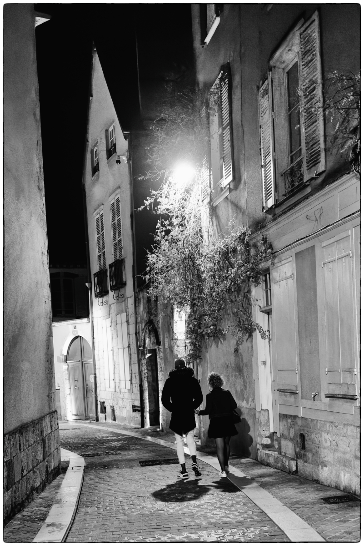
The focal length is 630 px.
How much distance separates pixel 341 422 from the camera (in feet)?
21.0

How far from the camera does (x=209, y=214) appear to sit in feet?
37.9

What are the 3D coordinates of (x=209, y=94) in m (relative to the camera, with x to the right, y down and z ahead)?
(0.48, -3.11, 11.05)

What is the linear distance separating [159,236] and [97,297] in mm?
9573

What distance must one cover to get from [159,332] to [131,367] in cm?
268

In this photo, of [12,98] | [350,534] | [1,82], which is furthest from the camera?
[12,98]

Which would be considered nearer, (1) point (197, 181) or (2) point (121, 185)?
(1) point (197, 181)

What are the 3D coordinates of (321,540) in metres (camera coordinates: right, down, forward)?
(1.07, 2.05, 4.87)

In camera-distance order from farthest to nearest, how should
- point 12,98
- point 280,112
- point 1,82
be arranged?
point 280,112, point 12,98, point 1,82

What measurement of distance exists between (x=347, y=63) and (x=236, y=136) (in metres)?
3.78

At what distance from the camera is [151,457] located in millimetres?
10344

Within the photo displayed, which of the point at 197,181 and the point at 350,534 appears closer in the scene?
the point at 350,534

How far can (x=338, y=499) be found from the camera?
598 cm

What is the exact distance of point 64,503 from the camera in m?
6.73

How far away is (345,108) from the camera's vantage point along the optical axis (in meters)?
6.19

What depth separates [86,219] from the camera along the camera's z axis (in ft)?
74.0

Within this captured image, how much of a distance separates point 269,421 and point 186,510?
3.04m

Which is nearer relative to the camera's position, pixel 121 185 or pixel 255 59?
pixel 255 59

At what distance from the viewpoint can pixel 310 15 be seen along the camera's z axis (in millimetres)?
7090

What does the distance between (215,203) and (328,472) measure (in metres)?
5.70

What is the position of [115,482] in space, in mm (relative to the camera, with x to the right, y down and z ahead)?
(-845, 2659, 8078)

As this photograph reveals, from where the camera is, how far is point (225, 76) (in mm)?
10164

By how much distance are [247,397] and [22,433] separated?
153 inches
